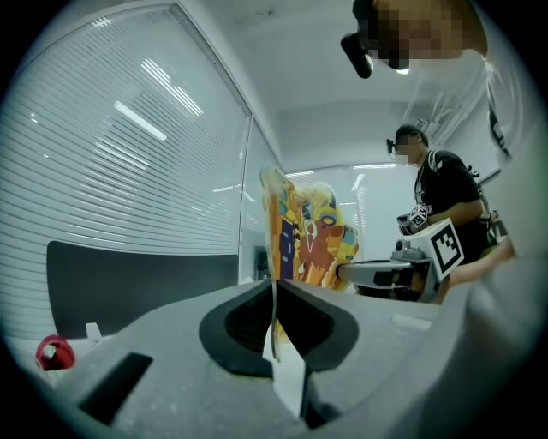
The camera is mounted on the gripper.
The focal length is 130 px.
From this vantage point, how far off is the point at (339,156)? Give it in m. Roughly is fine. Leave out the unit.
2.07
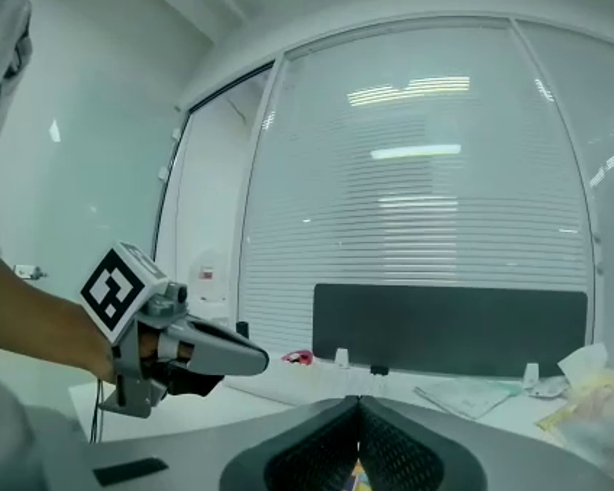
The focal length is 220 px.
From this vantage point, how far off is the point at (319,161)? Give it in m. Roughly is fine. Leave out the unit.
0.85
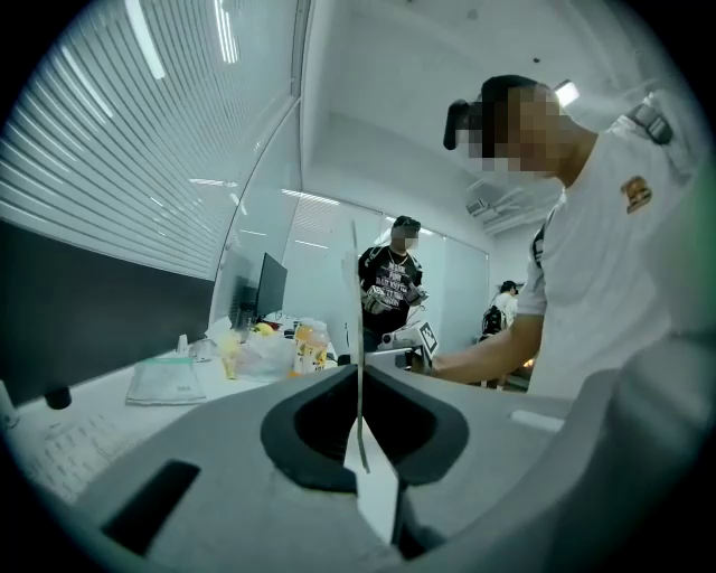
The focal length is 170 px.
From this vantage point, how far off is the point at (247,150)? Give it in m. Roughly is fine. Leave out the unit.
0.59
